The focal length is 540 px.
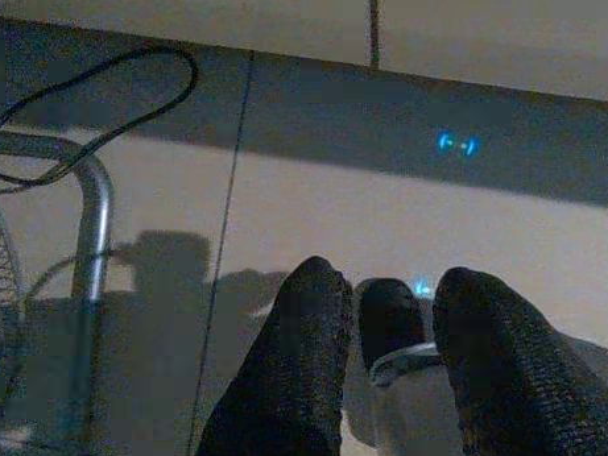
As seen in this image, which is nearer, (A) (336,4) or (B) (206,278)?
(A) (336,4)

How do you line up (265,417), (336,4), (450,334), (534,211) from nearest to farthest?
(265,417)
(450,334)
(336,4)
(534,211)

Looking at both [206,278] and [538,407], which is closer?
[538,407]

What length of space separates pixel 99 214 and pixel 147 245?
0.061m

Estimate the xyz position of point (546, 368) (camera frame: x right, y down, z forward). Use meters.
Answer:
(0.031, 0.018, 0.065)

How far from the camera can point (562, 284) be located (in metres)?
0.554

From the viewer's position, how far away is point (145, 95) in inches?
24.71

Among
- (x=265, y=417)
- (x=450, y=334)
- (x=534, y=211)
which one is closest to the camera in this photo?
(x=265, y=417)

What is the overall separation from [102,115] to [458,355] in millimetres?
624

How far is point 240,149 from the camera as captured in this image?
61.3 cm

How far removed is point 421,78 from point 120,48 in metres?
0.343

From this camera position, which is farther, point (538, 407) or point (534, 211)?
point (534, 211)

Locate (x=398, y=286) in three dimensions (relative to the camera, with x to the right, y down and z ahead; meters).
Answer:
(0.103, 0.064, 0.570)

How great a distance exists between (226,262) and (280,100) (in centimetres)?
19.1

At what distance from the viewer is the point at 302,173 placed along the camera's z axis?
23.74 inches

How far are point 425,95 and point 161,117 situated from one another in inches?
11.66

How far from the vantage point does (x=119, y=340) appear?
623mm

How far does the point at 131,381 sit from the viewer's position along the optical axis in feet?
2.037

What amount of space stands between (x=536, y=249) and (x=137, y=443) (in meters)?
0.497

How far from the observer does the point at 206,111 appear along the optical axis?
0.619 meters

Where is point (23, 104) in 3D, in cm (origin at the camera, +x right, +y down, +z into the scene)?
(-31.3, -13.7, 63.1)

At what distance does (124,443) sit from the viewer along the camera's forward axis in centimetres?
61.9

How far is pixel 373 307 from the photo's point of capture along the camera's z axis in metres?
0.566
